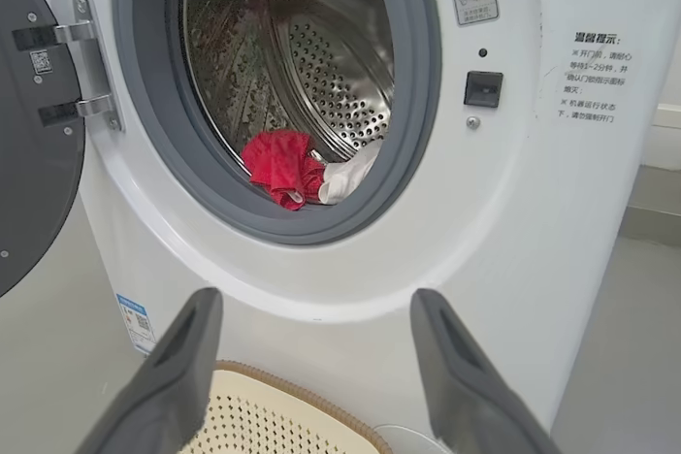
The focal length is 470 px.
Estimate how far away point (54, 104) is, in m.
0.486
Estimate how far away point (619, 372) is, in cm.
68.6
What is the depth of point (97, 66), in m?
0.504
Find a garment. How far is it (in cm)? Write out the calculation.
Pixel: (282, 166)
Edge pixels: (252, 183), (311, 156)
Apparent size = √((311 − 252)² + (183 − 156)²) = 65 px
Physical size ≈ 8.0 cm
Depth = focal length × physical size ÷ apparent size = 470 × 8.0 ÷ 65 = 57.8 cm
